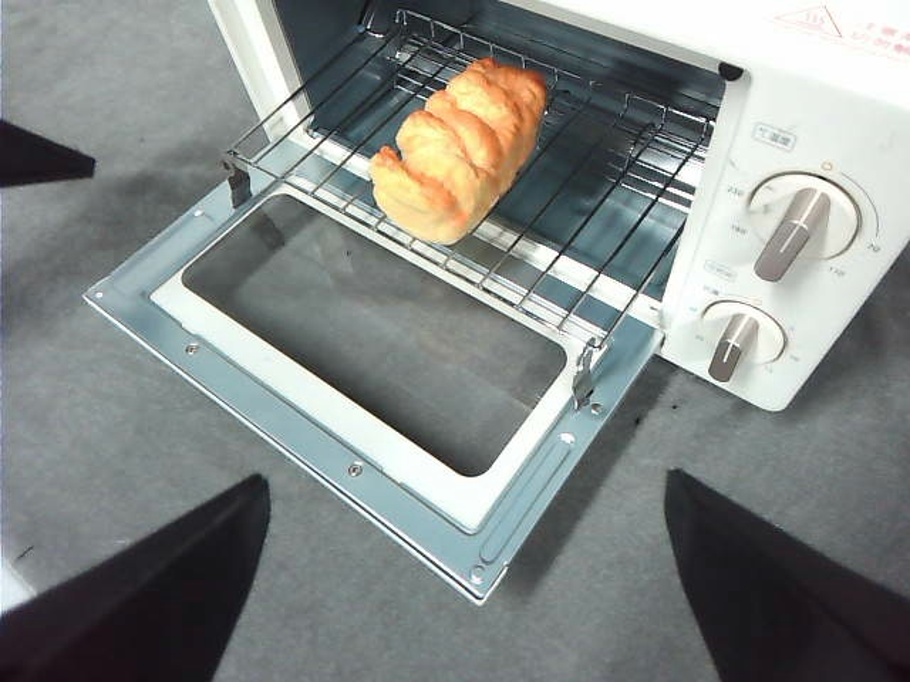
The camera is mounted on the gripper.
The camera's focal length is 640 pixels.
The lateral and vertical move bringing the gripper in line with the bread is 0.1 cm left and 4.7 cm up.
Measured from the fingertips in the gripper frame, the oven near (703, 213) lies 9.3 cm right, 2.6 cm up and 15.2 cm forward.
The forward offset of the bread from the gripper's fingertips along the approach axis is 22.4 cm.
